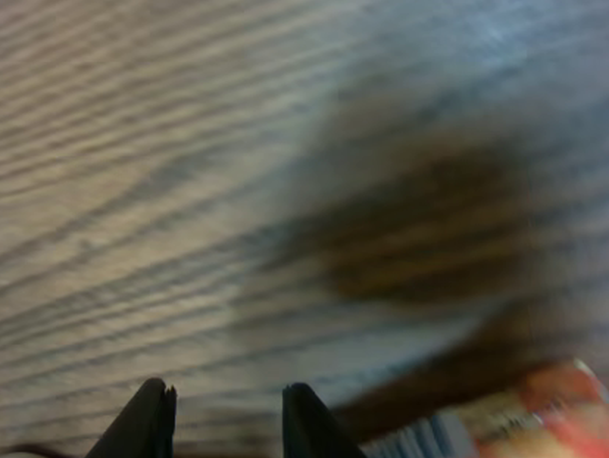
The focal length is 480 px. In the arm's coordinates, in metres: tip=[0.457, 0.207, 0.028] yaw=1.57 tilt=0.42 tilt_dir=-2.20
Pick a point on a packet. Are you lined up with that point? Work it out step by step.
Packet: pixel (543, 441)
Spot straight below the gripper: (284, 340)
Error right in the image ≈ 0.059 m
Error up in the image ≈ -0.009 m
Image right, in the arm's axes = (cos(yaw), sin(yaw)) = (cos(1.57), sin(1.57)) = (0.001, 1.000)
Image up, in the arm's axes = (-sin(yaw), cos(yaw)) = (-1.000, 0.001)
Move = error right × image right + error up × image up = 0.059 × (0.001, 1.000) + (-0.009) × (-1.000, 0.001) = (0.009, 0.059) m
Goal = tip + move = (0.457, 0.207) + (0.009, 0.059) = (0.466, 0.266) m
Distance to move = √(0.009² + 0.059²) = 0.060 m
Lined up (within 0.02 m)? 0.060 ≥ 0.02, so no
